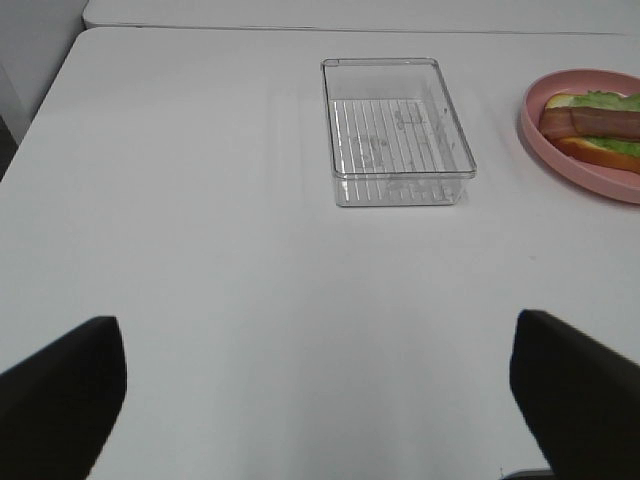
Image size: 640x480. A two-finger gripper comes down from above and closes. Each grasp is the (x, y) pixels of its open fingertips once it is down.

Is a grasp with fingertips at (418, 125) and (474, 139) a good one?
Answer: Yes

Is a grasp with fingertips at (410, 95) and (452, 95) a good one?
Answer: No

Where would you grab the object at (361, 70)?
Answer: [[424, 132], [466, 132]]

